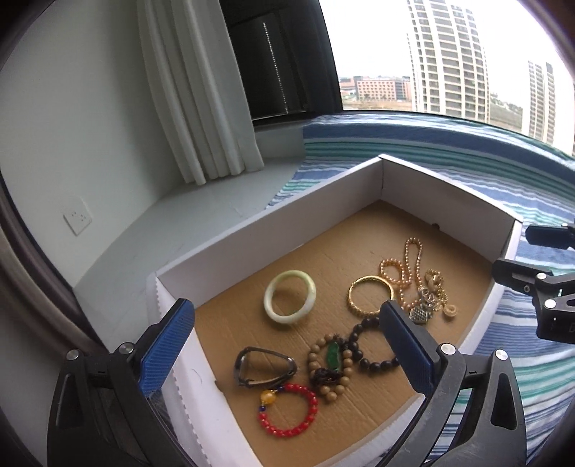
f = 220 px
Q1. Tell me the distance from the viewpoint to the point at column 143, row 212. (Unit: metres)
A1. Looks like 0.74 m.

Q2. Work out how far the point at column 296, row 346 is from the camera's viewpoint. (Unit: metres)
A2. Roughly 0.25 m from the viewpoint.

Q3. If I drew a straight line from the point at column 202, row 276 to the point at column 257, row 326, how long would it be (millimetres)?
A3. That's roughly 107 mm.

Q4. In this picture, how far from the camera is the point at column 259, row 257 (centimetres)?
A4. I'd estimate 35 cm.

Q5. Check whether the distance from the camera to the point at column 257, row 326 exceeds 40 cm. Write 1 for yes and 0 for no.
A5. 0

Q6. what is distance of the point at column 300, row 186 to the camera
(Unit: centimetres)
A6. Approximately 57 cm.

